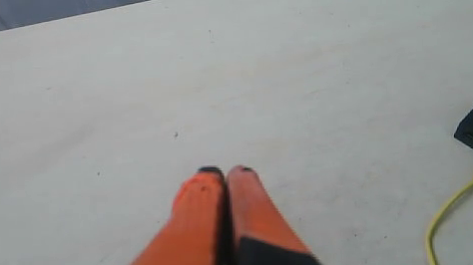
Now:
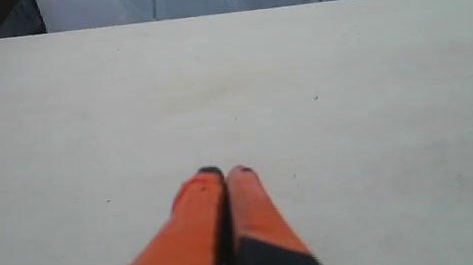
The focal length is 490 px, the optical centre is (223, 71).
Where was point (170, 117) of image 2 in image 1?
[23, 180]
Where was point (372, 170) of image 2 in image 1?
hidden
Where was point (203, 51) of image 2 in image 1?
[52, 77]
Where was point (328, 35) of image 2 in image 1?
[182, 47]
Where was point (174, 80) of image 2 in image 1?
[22, 124]
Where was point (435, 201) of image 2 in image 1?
hidden
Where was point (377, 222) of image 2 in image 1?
out of view
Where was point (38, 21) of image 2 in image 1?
out of view
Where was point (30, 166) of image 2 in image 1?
out of view
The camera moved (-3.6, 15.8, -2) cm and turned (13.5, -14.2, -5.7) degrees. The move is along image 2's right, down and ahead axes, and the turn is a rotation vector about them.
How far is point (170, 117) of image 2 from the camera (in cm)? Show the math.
In image 1: (23, 180)
Lens distortion: small
Corrected for the turn = (23, 180) rotated by (-13.5, 14.2, 5.7) degrees = (129, 282)
Shift in y = 282 - 117 = 165 px
Pixels from centre = 282 - 71 = 211 px
Depth = (focal length * move down - pixels from centre * move ahead) / shift = (490 * 15.8 - 211 * (-2)) / 165 = (7742 - (-422)) / 165 = 8164 / 165 = 49.5 cm
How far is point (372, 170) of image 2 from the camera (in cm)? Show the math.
In image 1: hidden, so can't triangulate
Estimated depth ≈ 39.4 cm
